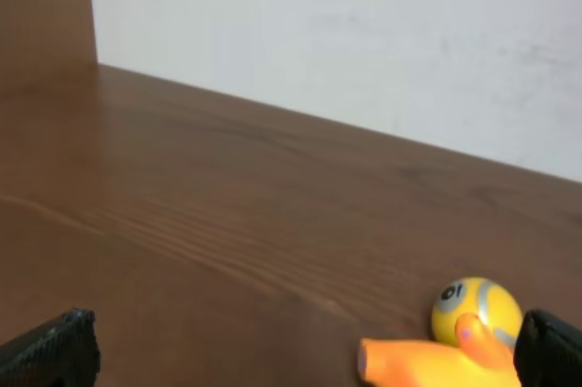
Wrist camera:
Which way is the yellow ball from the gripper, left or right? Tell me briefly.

Aligning the TCP with the yellow ball requires a shift to the right.

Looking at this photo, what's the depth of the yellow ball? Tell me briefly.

Relative to the camera, the yellow ball sits at a depth of 282 mm.

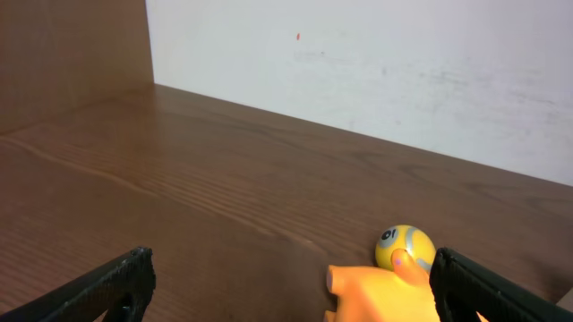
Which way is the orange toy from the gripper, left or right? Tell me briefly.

Aligning the TCP with the orange toy requires a shift to the right.

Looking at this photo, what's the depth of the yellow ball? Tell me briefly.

Relative to the camera, the yellow ball sits at a depth of 282 mm.

